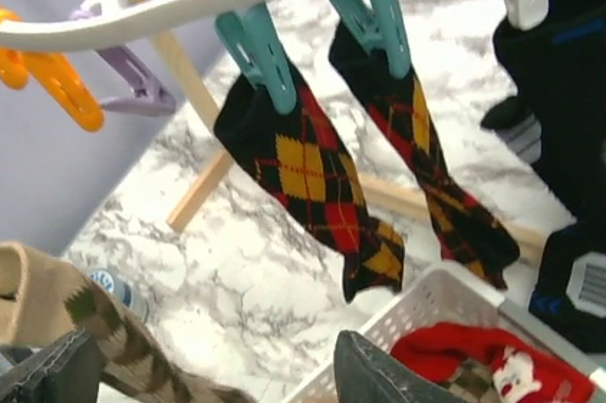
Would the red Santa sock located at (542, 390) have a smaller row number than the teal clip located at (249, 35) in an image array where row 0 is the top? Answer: No
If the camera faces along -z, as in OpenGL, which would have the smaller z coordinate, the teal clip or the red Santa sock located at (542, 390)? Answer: The red Santa sock
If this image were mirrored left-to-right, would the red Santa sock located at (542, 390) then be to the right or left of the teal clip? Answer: Left
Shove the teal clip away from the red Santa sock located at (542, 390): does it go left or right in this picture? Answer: Left
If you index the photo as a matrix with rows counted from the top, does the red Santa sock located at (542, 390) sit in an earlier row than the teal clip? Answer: No
